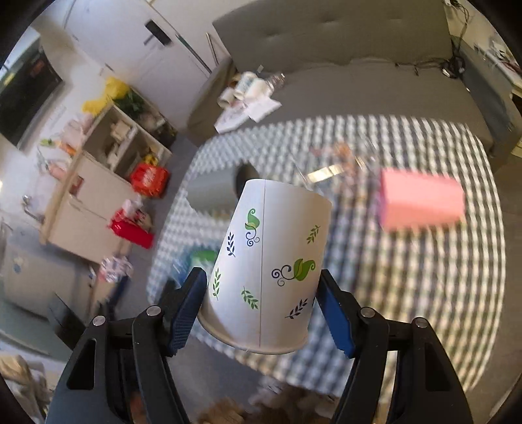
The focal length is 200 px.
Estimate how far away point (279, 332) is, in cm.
8.4
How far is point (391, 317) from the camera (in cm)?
16.1
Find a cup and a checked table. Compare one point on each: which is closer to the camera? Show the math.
Cup: at (267, 267), depth ≈ 8.9 cm
Checked table: at (407, 287), depth ≈ 16.5 cm
Depths: 8.9 < 16.5
Closer: cup
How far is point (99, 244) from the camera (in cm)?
118.7
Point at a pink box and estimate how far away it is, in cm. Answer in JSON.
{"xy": [421, 202], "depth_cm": 14.5}
